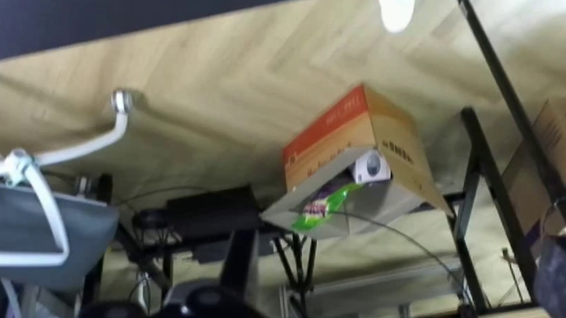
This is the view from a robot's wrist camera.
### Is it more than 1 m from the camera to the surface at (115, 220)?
Yes

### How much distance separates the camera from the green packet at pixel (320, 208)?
About 1.73 m

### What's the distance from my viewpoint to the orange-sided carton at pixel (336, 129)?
About 1.73 m

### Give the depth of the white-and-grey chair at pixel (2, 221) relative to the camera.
About 1.38 m

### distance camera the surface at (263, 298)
About 2.97 m

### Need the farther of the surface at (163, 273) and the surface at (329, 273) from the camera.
The surface at (329, 273)

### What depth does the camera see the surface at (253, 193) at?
About 2.14 m

